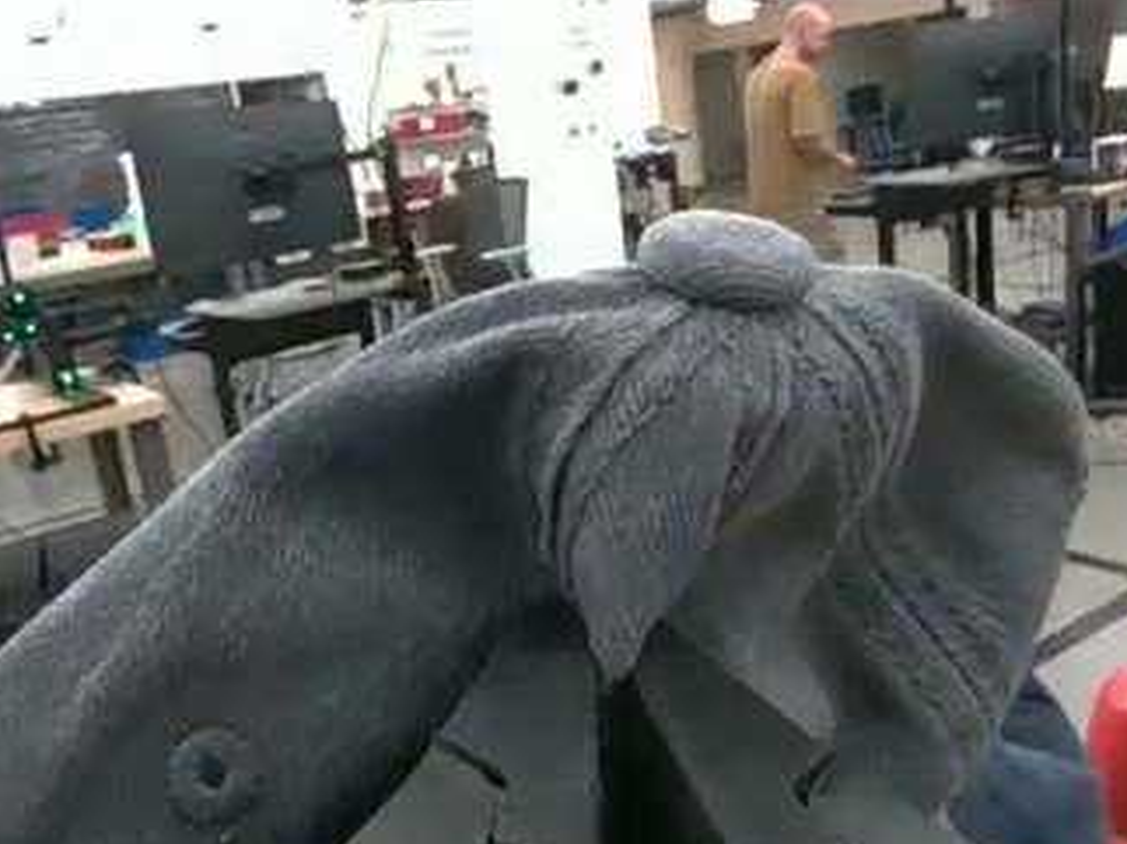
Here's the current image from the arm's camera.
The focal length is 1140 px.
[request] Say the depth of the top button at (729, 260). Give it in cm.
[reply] I'd estimate 11.2 cm.
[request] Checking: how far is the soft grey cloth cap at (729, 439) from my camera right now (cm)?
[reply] 10.6 cm, roughly.
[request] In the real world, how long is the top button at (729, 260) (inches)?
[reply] close to 0.7 in
